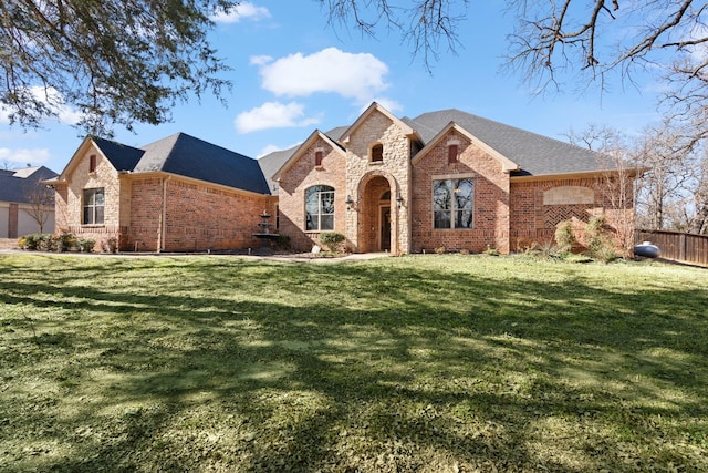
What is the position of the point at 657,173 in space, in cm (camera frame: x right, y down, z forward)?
(1998, -415, 2303)

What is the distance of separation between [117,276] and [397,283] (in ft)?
22.1

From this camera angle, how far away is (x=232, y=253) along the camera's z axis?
17375mm

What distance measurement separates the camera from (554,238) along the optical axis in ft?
46.0

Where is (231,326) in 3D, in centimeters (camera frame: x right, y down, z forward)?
(-170, 125, 488)

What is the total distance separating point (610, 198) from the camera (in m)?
13.3

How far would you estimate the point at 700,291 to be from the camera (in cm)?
746

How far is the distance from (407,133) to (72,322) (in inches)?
542

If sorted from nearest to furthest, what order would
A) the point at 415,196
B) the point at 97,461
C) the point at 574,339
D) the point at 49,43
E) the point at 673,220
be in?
the point at 97,461 < the point at 574,339 < the point at 49,43 < the point at 415,196 < the point at 673,220

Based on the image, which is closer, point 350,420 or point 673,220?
point 350,420

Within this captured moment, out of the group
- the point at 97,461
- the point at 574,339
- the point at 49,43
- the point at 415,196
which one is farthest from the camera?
the point at 415,196

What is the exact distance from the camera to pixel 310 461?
2.06m

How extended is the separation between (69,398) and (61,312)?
3.38m

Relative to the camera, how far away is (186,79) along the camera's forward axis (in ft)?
27.2

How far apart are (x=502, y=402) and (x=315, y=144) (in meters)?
16.9

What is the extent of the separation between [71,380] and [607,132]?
34053 millimetres

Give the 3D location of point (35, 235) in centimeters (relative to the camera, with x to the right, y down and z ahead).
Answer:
(-1624, -6, 1788)

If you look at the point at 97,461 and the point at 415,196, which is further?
the point at 415,196

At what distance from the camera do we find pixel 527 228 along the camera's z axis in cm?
1452

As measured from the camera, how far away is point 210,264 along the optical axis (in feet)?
34.5

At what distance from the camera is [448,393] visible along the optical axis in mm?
2885

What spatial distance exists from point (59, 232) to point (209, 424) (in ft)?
73.0

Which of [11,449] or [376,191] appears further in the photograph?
[376,191]
